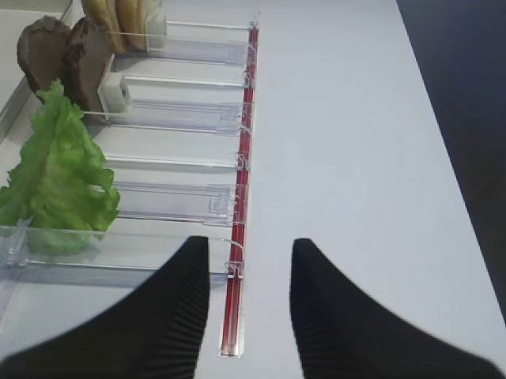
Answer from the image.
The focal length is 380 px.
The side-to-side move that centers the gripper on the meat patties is 150 mm to the left.
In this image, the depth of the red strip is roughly 338 mm.
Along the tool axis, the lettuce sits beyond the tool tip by 149 mm.
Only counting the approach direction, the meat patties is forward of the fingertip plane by 227 mm.
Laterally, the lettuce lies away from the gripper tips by 136 mm to the left.
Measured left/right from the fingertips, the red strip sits 12 mm to the left.
